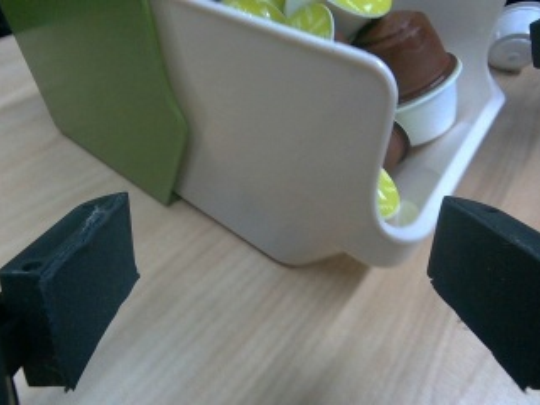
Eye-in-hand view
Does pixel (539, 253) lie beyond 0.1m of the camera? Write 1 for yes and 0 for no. 0
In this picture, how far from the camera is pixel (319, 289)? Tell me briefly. That's 0.174m.
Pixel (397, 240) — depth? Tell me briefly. Roughly 0.124m.
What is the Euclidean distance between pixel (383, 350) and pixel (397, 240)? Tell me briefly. Just about 0.058m.
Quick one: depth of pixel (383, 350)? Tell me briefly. I'd say 0.155m.
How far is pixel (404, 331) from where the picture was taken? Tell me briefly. The camera is 0.161m from pixel (404, 331).
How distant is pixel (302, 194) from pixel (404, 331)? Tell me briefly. Approximately 0.079m.
